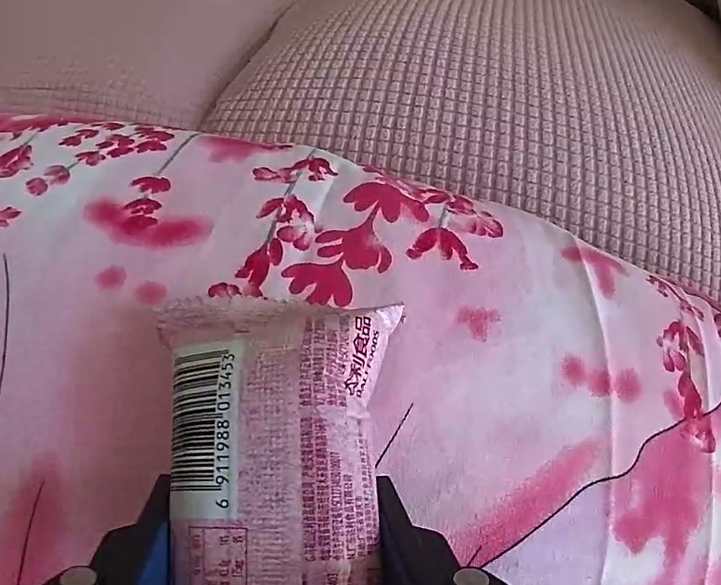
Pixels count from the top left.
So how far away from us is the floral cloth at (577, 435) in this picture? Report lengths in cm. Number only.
13.1
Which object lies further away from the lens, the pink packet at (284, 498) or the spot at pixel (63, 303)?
spot at pixel (63, 303)
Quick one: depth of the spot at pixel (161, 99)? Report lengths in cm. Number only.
25.8
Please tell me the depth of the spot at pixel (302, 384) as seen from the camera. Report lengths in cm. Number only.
9.9
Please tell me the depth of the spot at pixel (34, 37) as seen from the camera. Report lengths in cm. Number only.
28.8
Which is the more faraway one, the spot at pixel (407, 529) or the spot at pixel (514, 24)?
spot at pixel (514, 24)
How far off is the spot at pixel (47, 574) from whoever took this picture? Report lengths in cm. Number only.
9.1
